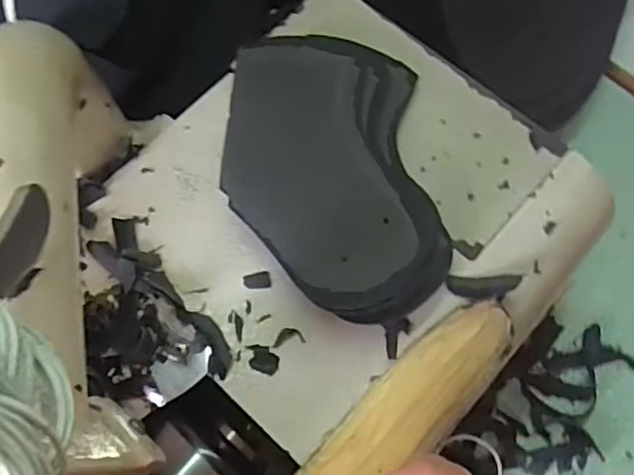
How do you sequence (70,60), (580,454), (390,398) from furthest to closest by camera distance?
(580,454) → (390,398) → (70,60)

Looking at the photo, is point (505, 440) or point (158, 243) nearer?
point (158, 243)

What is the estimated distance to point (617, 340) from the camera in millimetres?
435

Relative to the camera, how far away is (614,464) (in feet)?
1.33

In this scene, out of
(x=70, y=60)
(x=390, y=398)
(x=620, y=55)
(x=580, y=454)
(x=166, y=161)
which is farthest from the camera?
(x=620, y=55)

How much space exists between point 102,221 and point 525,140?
233mm

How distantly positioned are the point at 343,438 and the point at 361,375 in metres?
0.03

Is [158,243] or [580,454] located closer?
[158,243]

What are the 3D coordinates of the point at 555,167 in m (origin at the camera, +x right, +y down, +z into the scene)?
(0.130, -0.038, 0.326)

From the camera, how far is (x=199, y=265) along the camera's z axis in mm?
307

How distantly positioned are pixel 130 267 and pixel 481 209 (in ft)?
0.60

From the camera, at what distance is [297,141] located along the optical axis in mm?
303

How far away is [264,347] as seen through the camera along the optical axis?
0.29 m

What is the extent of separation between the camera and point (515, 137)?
0.33 m

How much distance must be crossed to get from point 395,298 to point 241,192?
0.296ft

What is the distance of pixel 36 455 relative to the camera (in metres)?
0.12

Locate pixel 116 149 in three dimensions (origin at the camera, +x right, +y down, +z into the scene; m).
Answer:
(-0.108, -0.048, 0.323)

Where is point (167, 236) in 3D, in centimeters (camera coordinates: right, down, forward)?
(-7.8, -0.1, 31.3)

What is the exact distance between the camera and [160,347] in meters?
0.29

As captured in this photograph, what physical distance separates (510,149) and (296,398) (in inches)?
6.97

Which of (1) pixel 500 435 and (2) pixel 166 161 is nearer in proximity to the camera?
(2) pixel 166 161

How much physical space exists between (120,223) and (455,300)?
0.578 ft

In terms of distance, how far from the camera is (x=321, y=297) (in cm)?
27.4
